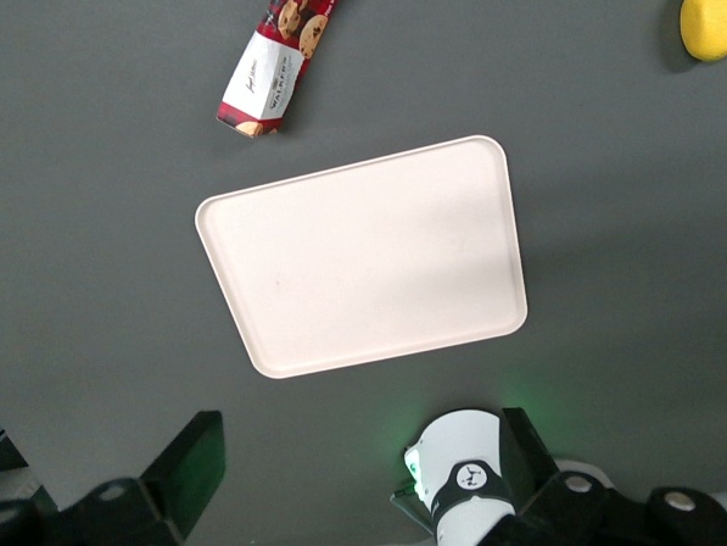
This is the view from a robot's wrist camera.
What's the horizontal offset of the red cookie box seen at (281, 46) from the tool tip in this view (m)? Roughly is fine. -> left: 0.09 meters
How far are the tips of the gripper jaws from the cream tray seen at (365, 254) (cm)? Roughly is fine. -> about 43 centimeters
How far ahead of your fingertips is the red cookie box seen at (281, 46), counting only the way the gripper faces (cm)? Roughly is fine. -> about 32 centimeters
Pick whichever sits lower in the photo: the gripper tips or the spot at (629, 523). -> the spot at (629, 523)
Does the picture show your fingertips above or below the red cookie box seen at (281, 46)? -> below
